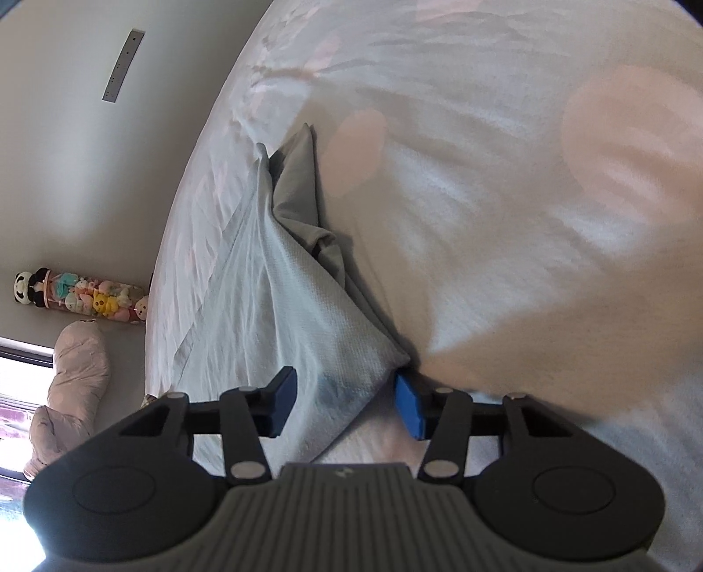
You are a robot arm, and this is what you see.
depth from camera for pixel <307, 233> 19.4 cm.
What depth does the camera see pixel <589, 81> at? 8.5 cm.
Find which of pixel <475, 274> and pixel <385, 435> lies farther from the camera. Pixel <385, 435>.
Would pixel <114, 70> be farther from the viewpoint than pixel <117, 400>? Nope.
Guess how far pixel <399, 258> is from the lens. 16.0 cm.
Taking depth into account, what's the distance between pixel <117, 400> and pixel <475, 274>? 207.7 cm.
